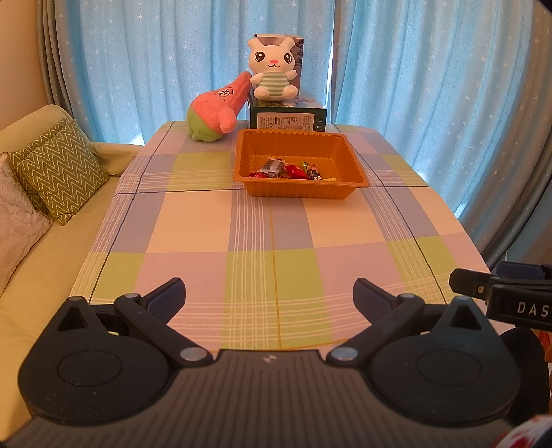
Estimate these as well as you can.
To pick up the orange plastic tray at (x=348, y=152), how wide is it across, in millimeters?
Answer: Something like 273 millimeters.
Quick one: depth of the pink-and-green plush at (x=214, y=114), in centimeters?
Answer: Somewhere near 65.8 centimeters.
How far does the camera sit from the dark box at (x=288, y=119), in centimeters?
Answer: About 63.8 centimeters from the camera.
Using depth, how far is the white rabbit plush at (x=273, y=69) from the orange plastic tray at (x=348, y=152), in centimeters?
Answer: Estimated: 28.5 centimeters.
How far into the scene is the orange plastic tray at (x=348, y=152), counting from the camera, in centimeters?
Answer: 57.6 centimeters or so.
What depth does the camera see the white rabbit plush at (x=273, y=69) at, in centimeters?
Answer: Close to 58.0 centimeters.
